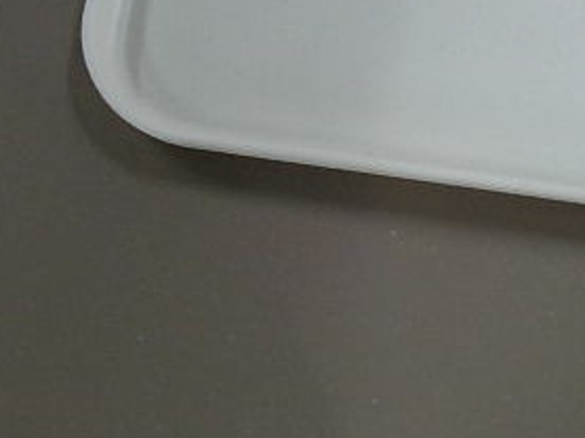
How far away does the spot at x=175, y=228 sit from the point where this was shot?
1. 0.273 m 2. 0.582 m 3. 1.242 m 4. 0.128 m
1
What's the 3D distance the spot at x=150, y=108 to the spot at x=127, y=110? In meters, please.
0.007 m.
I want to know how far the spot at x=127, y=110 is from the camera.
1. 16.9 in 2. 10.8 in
2
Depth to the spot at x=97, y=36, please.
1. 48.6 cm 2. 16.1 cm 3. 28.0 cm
3
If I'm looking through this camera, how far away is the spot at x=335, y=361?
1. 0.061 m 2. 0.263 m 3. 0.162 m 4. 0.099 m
2
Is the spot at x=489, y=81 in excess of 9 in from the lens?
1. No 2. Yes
2
